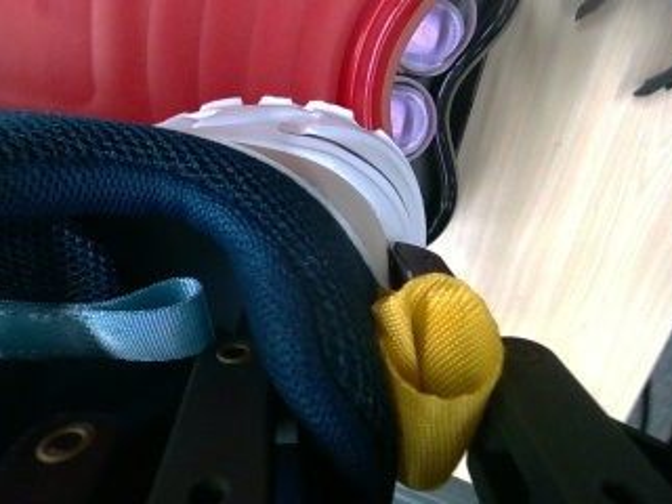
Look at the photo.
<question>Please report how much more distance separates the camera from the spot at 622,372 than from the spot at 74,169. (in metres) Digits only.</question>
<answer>0.405</answer>
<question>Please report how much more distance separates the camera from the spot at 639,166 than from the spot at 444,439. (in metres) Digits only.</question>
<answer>0.355</answer>
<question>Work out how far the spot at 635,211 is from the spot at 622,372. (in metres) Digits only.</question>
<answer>0.165</answer>
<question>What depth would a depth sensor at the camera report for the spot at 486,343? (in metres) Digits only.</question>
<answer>0.072</answer>
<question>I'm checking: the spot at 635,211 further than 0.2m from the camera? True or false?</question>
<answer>True</answer>
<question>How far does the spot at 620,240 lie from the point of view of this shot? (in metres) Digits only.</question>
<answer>0.444</answer>
